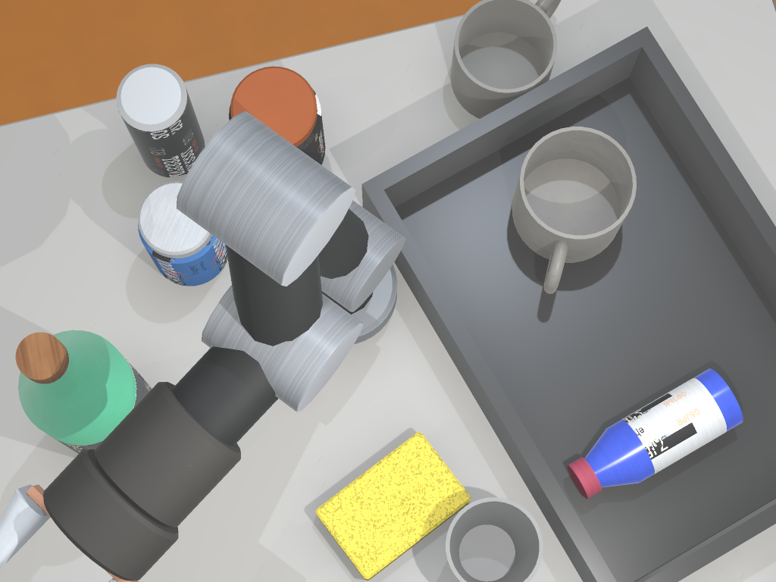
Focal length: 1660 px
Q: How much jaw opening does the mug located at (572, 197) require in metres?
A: approx. 0.11 meters
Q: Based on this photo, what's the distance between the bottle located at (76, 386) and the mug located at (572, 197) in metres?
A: approx. 0.47 meters
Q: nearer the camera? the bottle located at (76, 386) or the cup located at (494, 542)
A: the bottle
